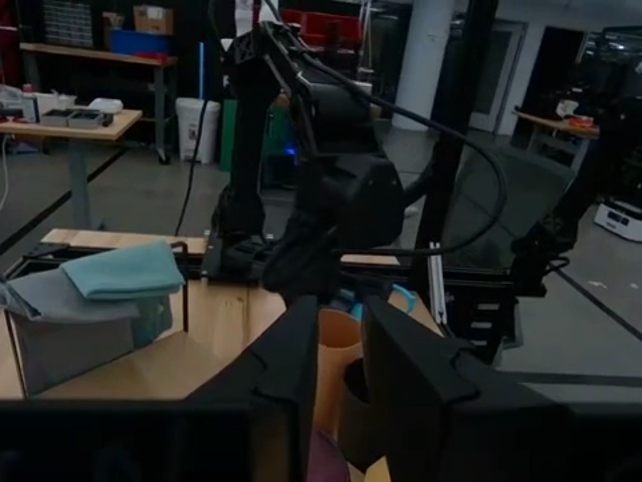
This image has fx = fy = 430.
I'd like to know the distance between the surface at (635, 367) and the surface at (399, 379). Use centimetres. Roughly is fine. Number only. 280
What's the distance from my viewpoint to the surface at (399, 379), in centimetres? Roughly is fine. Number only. 8
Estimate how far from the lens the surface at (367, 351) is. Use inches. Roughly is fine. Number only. 4
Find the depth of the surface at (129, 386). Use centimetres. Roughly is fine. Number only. 49
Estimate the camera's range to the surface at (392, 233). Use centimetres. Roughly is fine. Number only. 39
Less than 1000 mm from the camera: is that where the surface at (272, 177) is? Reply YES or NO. NO.
